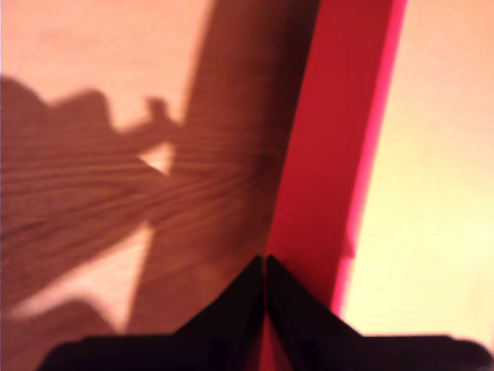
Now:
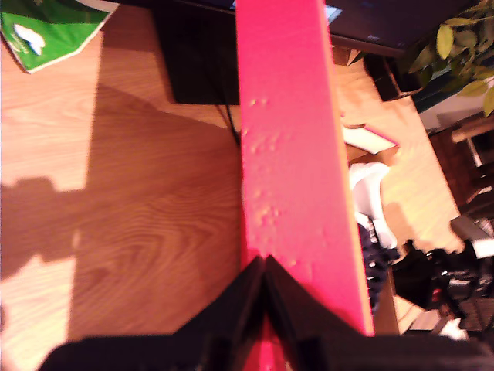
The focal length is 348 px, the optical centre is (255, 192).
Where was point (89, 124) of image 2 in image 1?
out of view
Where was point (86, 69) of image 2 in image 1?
out of view
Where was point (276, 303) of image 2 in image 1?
on the gripper
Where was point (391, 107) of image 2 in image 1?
out of view
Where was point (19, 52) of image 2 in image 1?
out of view
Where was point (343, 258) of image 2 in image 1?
moved
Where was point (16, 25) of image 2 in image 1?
out of view
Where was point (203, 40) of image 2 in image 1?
out of view
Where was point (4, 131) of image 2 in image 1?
out of view
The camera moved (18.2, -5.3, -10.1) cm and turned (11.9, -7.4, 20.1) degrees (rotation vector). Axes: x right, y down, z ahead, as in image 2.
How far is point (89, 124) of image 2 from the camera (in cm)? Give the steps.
Match in image 1: out of view, so can't triangulate
Depth by eye ~ 35.3 cm
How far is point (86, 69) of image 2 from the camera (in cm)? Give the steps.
Match in image 1: out of view, so can't triangulate
Depth by eye ~ 36.6 cm
